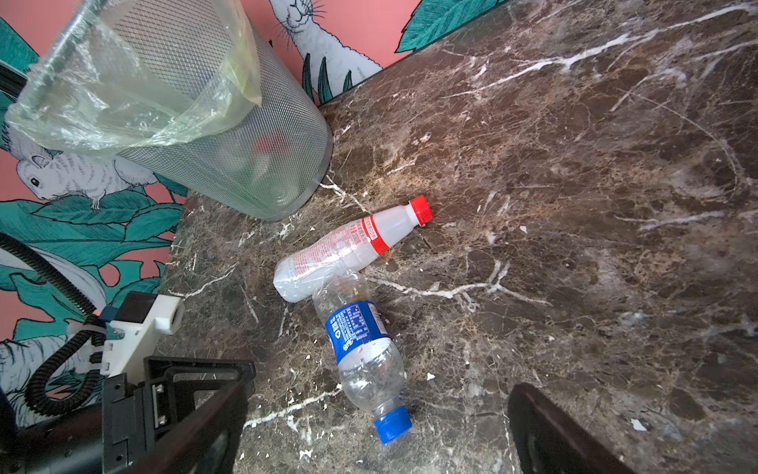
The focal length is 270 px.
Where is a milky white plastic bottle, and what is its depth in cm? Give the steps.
Location: (356, 242)
Edge pixels: (276, 287), (429, 206)
Apparent size = sqrt((429 - 276)**2 + (287 - 206)**2) = 173 px
True size ~ 20.1 cm
Depth = focal length * true size / apparent size = 270 * 20.1 / 173 = 31.4 cm
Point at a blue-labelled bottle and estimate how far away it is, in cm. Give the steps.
Location: (369, 359)
Edge pixels: (338, 366), (396, 347)
Apparent size = sqrt((396 - 338)**2 + (366 - 347)**2) = 61 px
True size ~ 5.6 cm
Depth = focal length * true size / apparent size = 270 * 5.6 / 61 = 24.8 cm
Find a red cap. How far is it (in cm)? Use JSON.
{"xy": [419, 204], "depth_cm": 29.6}
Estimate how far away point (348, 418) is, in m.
0.29
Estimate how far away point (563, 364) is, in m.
0.21
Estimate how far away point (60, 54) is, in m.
0.21
